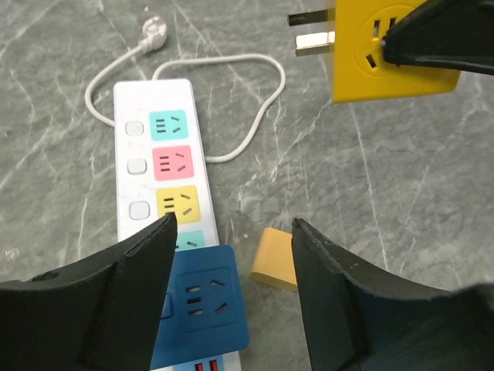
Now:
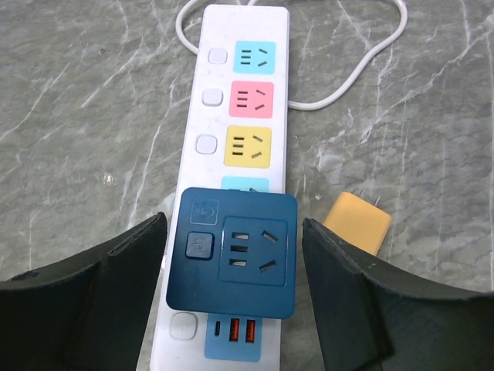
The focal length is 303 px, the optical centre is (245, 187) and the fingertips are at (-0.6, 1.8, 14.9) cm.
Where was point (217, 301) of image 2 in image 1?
[185, 350]
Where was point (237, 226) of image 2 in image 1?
[188, 281]
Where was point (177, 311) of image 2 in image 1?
out of view
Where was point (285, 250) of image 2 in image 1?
[233, 291]
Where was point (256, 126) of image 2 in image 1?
[182, 185]
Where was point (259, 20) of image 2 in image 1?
[166, 92]
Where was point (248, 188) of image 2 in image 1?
[187, 243]
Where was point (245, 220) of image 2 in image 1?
[194, 274]
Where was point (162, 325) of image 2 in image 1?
out of view
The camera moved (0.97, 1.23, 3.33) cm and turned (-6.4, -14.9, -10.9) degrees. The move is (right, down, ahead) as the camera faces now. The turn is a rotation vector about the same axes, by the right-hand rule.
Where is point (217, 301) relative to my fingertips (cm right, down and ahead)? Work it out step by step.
Same point in image 1: (185, 350)
Lens distortion: small
Corrected for the turn = (185, 350) rotated by (6.4, 14.9, 10.9) degrees = (241, 299)
Shift in x = 241 - 217 = 24 px
Pixels from centre = 241 - 245 = -4 px
Depth = (focal length * move right - pixels from centre * move ahead) / shift = (303 * 0.97 - (-4) * 3.33) / 24 = (293.91 - (-13.32)) / 24 = 307.23 / 24 = 12.8 cm
Right of the camera = (x - centre x) * depth / focal length = (217 - 245) * 12.8 / 303 = -1.2 cm
Down from the camera = (y - centre y) * depth / focal length = (301 - 187) * 12.8 / 303 = 4.8 cm
From the fingertips = (right, down, depth) - fingertips = (-1.2, 4.8, 12.8) - (-0.6, 1.8, 14.9) = (-0.6, 3.0, -2.1) cm
Between the fingers? maybe
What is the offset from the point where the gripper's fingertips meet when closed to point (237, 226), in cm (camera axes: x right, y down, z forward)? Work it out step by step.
Same point in image 1: (188, 281)
Lens distortion: small
Corrected for the turn = (188, 281) rotated by (6.4, 14.9, 10.9) degrees = (255, 239)
Shift in x = 255 - 237 = 18 px
Pixels from centre = 255 - 245 = 10 px
Depth = (focal length * move right - pixels from centre * move ahead) / shift = (303 * 0.97 - 10 * 3.33) / 18 = (293.91 - 33.3) / 18 = 260.61 / 18 = 14.5 cm
Right of the camera = (x - centre x) * depth / focal length = (237 - 245) * 14.5 / 303 = -0.4 cm
Down from the camera = (y - centre y) * depth / focal length = (226 - 187) * 14.5 / 303 = 1.9 cm
From the fingertips = (right, down, depth) - fingertips = (-0.4, 1.9, 14.5) - (-0.6, 1.8, 14.9) = (0.2, 0.1, -0.4) cm
Between the fingers? yes
